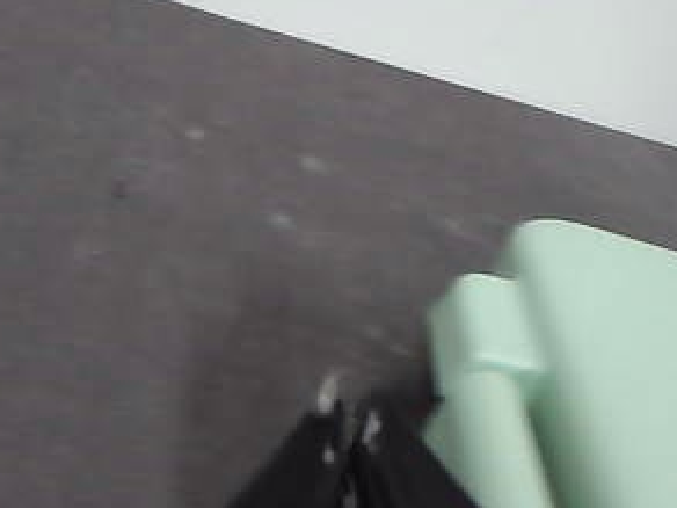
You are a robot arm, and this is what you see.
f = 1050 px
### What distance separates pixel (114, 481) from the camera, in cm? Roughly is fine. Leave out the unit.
32

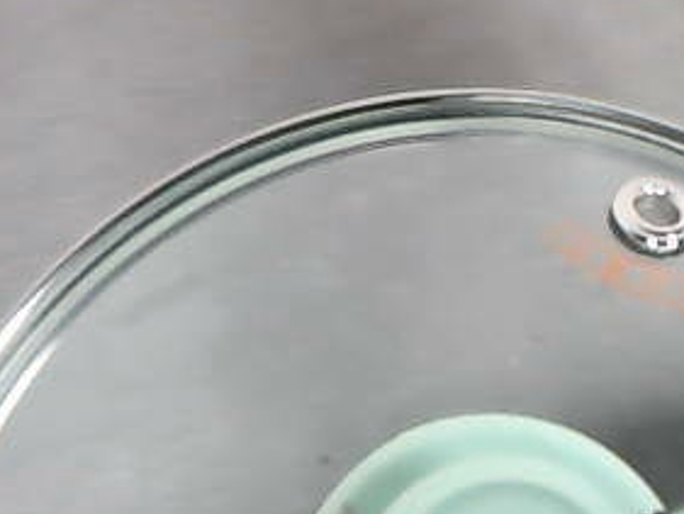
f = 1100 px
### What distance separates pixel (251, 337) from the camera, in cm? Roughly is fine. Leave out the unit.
17

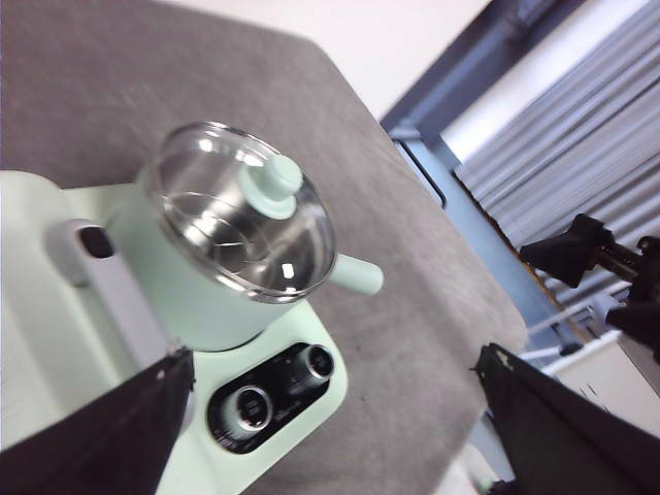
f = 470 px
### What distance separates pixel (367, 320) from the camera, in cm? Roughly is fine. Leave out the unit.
60

